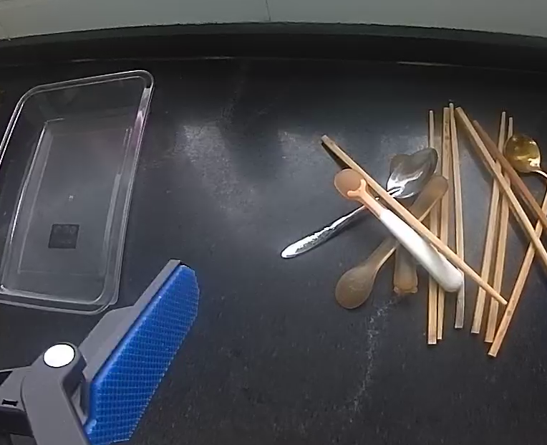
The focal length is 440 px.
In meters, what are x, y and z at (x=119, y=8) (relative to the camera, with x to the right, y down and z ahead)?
(-0.207, -0.253, 0.486)

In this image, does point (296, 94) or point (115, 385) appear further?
point (296, 94)

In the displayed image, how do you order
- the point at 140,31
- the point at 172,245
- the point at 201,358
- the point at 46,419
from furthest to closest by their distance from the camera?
the point at 140,31, the point at 172,245, the point at 201,358, the point at 46,419

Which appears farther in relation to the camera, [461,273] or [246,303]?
[246,303]

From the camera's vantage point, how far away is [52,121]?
0.516 m

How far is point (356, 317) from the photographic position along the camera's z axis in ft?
1.187

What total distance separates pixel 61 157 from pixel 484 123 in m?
0.488

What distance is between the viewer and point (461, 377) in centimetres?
32.3

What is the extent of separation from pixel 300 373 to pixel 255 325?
5.6 cm

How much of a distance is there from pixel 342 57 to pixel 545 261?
0.316 metres

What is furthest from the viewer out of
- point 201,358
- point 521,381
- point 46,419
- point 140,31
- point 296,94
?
point 140,31

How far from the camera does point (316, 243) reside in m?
0.394

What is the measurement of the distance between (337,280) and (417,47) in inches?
10.75

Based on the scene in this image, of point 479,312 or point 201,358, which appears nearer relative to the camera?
point 479,312

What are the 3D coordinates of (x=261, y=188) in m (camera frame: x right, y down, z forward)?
(-0.012, -0.033, 0.428)

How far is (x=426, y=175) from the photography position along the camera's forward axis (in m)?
0.371

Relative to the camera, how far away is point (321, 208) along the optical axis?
0.408 metres

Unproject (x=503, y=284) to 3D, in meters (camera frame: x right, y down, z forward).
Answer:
(0.195, 0.061, 0.344)

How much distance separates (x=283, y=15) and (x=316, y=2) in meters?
0.043

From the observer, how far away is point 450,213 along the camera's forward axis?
0.381 m

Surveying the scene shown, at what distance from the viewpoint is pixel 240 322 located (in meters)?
0.378

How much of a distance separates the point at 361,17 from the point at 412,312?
314mm

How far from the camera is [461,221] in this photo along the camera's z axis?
37.3 cm
